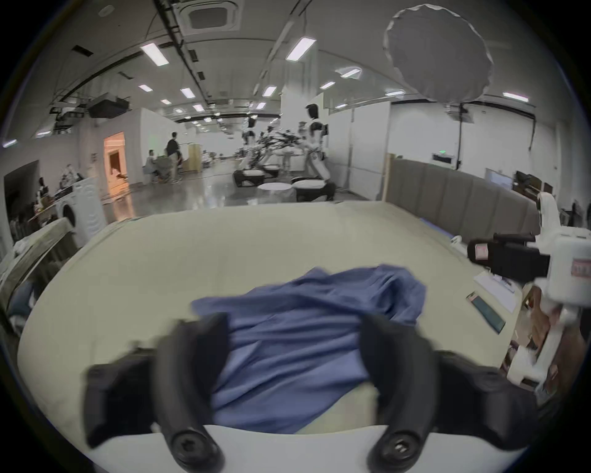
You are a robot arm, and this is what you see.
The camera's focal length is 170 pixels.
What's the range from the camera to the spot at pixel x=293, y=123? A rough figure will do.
17 feet from the camera.
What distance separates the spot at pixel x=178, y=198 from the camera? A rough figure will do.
Roughly 10 feet.
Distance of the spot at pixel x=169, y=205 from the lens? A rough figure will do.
Maybe 9 feet.
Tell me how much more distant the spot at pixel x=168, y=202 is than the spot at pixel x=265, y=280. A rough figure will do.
The spot at pixel x=168, y=202 is 8 feet farther back.
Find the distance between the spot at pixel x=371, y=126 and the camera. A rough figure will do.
Maybe 8 feet.
